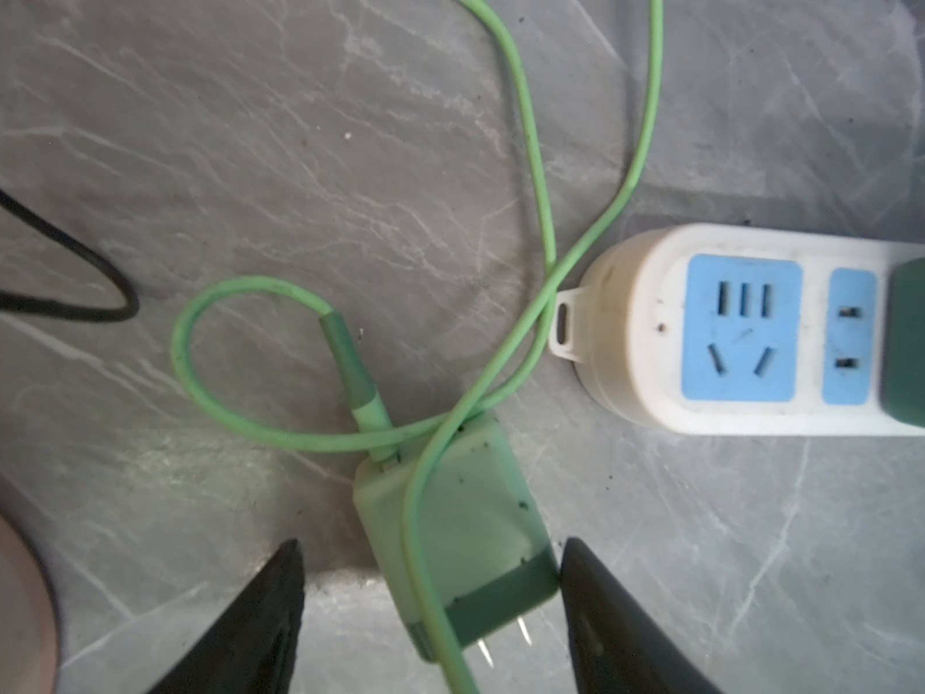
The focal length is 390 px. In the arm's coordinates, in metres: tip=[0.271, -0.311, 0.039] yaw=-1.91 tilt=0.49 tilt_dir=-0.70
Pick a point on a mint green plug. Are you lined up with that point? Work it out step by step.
Mint green plug: pixel (450, 528)
Where the gripper would land: (436, 559)
Error right in the picture ≈ 0.003 m
Error up in the picture ≈ 0.009 m
Picture right, in the arm's axes = (cos(yaw), sin(yaw)) = (cos(-1.91), sin(-1.91)) = (-0.333, -0.943)
Picture up, in the arm's axes = (-sin(yaw), cos(yaw)) = (0.943, -0.333)
Move = error right · picture right + error up · picture up = 0.003 · (-0.333, -0.943) + 0.009 · (0.943, -0.333) = (0.007, -0.006) m
New position = tip + move = (0.271, -0.311) + (0.007, -0.006) = (0.278, -0.317) m
Length of the move = √(0.007² + (-0.006)²) = 0.009 m
Lined up (within 0.02 m)? 0.009 < 0.02, so yes
